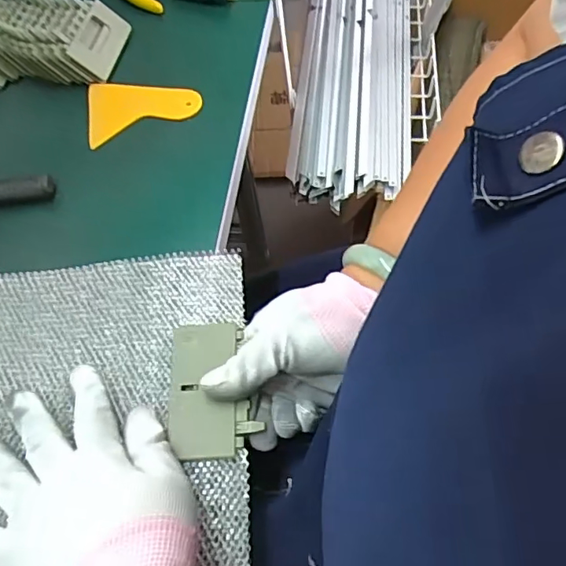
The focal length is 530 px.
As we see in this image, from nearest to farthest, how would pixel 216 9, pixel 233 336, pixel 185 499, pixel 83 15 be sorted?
pixel 185 499
pixel 233 336
pixel 83 15
pixel 216 9

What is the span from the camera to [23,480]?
0.964 ft

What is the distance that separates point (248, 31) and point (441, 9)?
301 mm

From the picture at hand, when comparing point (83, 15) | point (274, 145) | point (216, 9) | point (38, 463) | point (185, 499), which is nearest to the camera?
point (185, 499)

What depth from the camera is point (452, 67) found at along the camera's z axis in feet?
3.192

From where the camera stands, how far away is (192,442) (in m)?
0.310

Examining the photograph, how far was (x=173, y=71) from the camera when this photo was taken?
0.569 meters

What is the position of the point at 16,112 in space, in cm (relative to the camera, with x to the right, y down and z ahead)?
(-25.5, -16.3, 50.8)

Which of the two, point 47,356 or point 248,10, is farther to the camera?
point 248,10

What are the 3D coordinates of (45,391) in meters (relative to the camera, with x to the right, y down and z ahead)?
(-0.151, 0.069, 0.340)

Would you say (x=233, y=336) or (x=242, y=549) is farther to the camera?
(x=233, y=336)

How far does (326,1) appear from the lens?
0.796 m

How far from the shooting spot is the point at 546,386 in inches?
5.18

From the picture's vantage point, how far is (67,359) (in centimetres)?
35.1

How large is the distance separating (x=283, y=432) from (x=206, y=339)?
0.260 ft

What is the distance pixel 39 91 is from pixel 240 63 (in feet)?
0.686

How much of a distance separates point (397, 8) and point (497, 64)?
0.582 m

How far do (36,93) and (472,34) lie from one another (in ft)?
2.656

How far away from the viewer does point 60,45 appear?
0.474m

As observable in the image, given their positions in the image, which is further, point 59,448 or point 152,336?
point 152,336

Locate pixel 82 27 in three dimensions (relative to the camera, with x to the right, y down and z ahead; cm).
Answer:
(-18.8, -24.1, 49.6)

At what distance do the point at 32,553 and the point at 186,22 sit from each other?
0.501m

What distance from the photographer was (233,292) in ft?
1.206
